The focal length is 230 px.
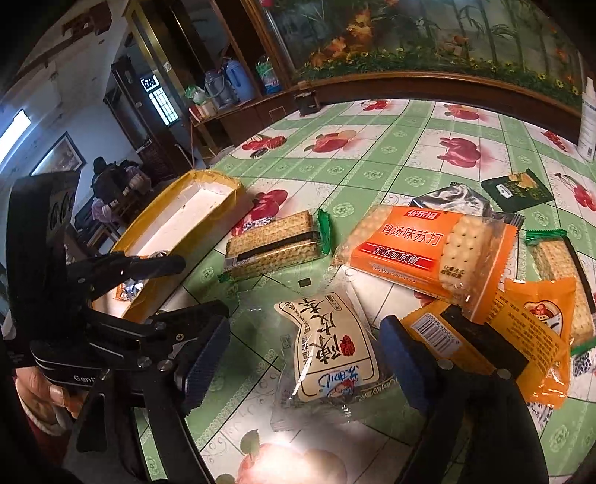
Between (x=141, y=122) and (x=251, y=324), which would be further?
(x=141, y=122)

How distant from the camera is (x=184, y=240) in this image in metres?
0.224

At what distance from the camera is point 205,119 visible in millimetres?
1561

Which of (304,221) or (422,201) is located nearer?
(422,201)

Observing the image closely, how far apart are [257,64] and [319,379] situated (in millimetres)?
1660

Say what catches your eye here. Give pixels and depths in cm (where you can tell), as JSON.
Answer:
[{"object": "orange soda-cracker pack", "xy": [428, 245], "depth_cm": 12.1}, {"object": "silver packet", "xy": [451, 201], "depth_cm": 15.2}, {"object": "yellow-rimmed white box", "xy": [186, 216], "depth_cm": 34.2}, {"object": "cream label", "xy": [331, 346], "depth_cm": 10.5}, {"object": "green-ended cracker pack", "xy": [275, 245], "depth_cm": 19.3}, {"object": "dark green packet", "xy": [517, 190]}]

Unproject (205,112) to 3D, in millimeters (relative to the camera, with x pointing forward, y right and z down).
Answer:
(1532, -837, -1225)

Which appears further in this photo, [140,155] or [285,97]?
[140,155]

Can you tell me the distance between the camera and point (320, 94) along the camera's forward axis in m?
1.073

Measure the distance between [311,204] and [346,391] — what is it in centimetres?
19.3

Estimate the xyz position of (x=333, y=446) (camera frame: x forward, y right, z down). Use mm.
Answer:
(99, 17, 112)

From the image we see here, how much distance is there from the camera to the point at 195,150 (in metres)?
2.072

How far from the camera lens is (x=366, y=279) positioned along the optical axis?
167 millimetres

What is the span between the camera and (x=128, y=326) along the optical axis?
0.090 m

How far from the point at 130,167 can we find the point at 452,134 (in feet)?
12.358

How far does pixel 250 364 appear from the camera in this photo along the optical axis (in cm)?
15.2

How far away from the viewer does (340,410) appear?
0.114 meters

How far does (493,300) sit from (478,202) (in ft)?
0.308
